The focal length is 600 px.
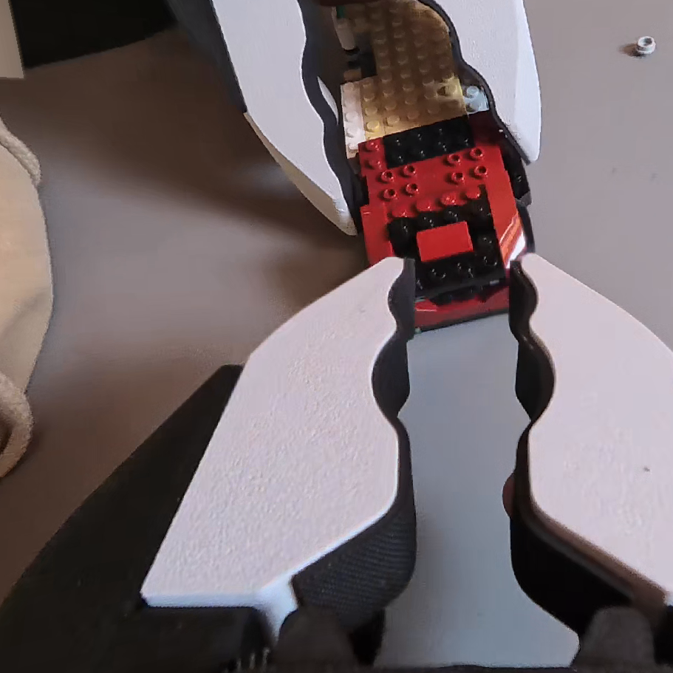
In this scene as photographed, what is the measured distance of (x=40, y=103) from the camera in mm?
339

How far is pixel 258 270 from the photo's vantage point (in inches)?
9.63

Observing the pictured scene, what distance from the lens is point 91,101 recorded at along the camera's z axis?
0.327 m

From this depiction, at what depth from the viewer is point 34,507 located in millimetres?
235

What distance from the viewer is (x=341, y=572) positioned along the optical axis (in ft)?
0.231

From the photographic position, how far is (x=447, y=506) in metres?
0.181

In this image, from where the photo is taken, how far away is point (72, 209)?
29.6 centimetres

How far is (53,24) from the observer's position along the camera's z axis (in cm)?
34.0
